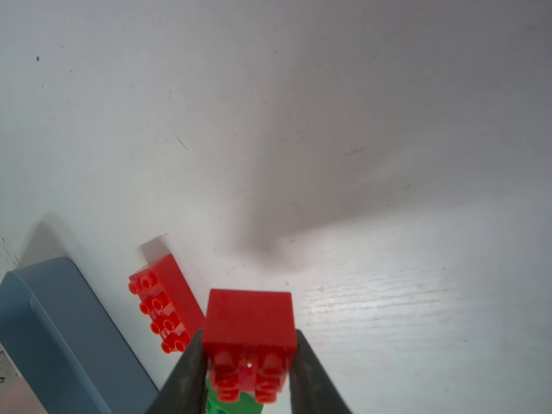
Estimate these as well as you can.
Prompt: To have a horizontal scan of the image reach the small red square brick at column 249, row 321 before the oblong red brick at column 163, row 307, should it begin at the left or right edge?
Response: right

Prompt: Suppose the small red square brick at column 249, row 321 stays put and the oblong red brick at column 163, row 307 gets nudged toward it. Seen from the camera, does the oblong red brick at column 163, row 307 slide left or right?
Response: right

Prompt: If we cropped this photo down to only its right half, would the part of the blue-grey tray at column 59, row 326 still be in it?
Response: no

